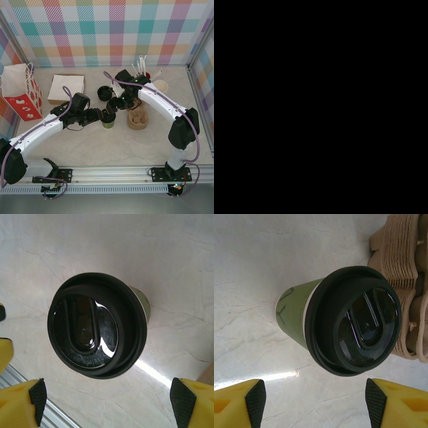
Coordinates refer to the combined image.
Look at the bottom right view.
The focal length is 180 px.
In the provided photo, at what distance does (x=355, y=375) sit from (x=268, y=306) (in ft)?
0.429

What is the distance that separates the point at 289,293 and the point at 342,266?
118mm

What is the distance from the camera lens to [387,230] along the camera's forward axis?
244mm

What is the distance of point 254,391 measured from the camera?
0.077m

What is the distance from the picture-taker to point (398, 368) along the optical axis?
40.4 centimetres

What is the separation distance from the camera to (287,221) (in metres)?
0.212

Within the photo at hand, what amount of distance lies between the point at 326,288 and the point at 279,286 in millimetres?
112

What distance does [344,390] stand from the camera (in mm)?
311

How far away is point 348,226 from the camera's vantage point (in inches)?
10.54

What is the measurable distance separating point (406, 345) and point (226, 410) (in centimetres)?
23.6

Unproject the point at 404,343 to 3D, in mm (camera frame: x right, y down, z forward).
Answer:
(110, 29, 235)

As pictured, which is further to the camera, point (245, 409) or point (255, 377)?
point (255, 377)

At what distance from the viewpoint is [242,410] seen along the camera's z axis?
0.065 m

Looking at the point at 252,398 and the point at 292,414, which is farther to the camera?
the point at 292,414

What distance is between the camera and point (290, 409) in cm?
24.9

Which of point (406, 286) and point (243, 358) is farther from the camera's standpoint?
point (406, 286)

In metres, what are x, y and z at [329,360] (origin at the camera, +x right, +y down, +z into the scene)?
(0.006, 0.029, 0.128)

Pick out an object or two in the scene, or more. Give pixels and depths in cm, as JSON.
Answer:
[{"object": "black lid", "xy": [353, 319], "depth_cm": 12.0}]
